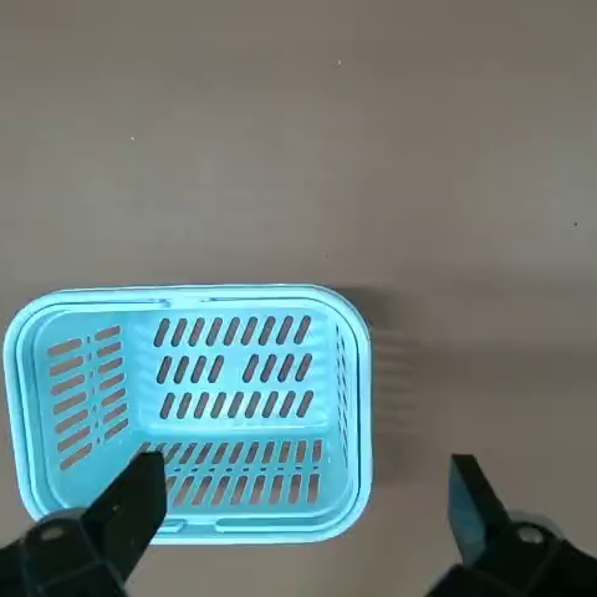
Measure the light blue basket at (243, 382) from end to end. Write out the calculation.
Real span: about 32.3 cm
Edges: (9, 417), (369, 413)
Apparent span = sqrt((369 - 9)^2 + (417 - 413)^2) = 360 px
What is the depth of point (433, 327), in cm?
59.1
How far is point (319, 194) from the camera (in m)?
0.573
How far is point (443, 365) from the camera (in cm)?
59.7
